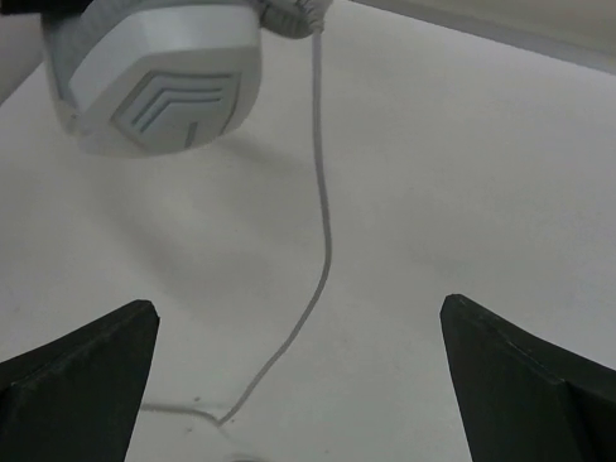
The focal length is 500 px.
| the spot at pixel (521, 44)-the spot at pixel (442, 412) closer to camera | The spot at pixel (442, 412) |
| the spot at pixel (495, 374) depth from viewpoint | 0.104 metres |
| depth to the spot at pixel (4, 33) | 0.763 metres |
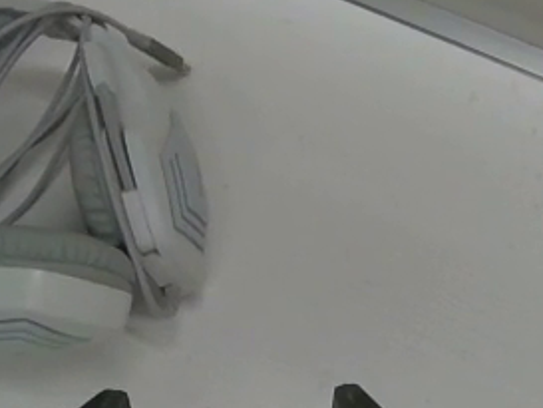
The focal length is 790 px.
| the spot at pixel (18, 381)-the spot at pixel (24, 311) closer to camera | The spot at pixel (24, 311) |
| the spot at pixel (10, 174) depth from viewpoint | 0.477 metres |
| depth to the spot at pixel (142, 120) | 0.401 metres |
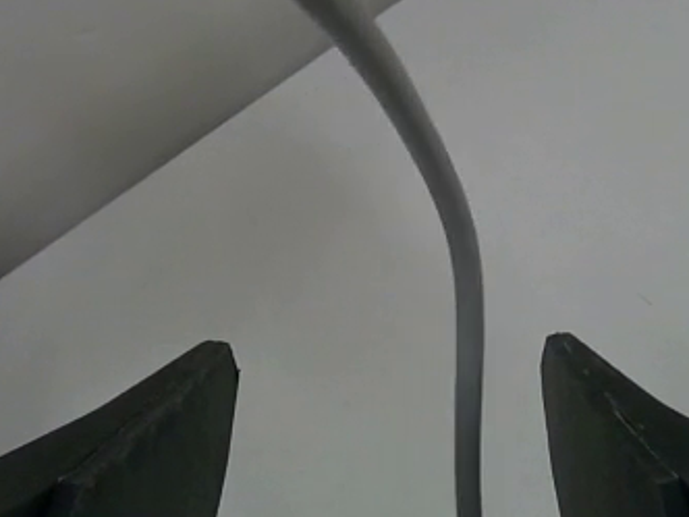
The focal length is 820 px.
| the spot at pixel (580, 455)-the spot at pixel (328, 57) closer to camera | The spot at pixel (580, 455) |
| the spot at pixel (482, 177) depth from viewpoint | 0.546 metres |
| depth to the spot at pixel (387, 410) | 0.464 metres |
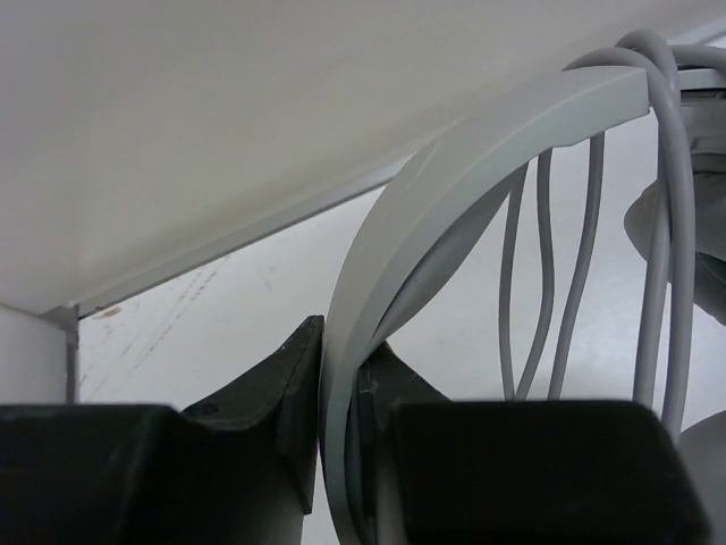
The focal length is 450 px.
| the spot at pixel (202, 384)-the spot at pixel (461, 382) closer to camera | The spot at pixel (461, 382) |
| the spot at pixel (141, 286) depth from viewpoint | 0.610 metres |
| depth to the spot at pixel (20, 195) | 0.457 metres |
